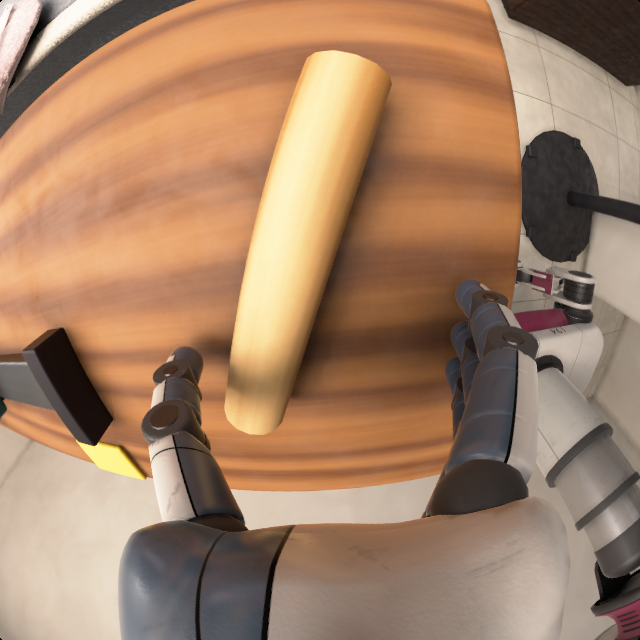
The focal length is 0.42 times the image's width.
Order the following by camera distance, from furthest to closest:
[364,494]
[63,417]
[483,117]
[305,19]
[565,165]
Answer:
1. [364,494]
2. [565,165]
3. [63,417]
4. [483,117]
5. [305,19]

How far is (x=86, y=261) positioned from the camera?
0.128m

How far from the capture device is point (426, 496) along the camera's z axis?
111.4 centimetres

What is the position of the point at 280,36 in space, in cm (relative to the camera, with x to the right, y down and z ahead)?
(-1.9, -13.7, 7.9)

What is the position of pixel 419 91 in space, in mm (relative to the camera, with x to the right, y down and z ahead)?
(48, -110, 92)

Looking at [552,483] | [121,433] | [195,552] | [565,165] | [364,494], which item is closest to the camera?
[195,552]

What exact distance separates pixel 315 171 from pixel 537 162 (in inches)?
46.66

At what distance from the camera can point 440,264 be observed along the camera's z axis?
13.2cm

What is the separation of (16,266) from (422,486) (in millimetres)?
1609

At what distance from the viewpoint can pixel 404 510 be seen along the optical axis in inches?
42.11

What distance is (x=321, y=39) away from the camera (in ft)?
0.263

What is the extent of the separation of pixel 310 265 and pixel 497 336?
0.225 feet

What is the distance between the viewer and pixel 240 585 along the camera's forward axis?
0.063ft

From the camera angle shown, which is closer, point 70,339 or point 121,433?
point 70,339

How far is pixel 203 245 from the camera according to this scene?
128 mm

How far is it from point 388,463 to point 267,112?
0.261 meters

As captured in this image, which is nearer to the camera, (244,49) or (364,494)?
(244,49)

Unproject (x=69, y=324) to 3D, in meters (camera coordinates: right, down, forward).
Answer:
(-0.195, 0.004, 0.148)

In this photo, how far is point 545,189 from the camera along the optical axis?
2.380 ft

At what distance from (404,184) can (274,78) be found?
82mm

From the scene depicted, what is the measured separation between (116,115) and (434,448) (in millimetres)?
328

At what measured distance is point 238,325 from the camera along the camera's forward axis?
0.384 feet

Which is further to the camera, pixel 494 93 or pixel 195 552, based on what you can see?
pixel 494 93
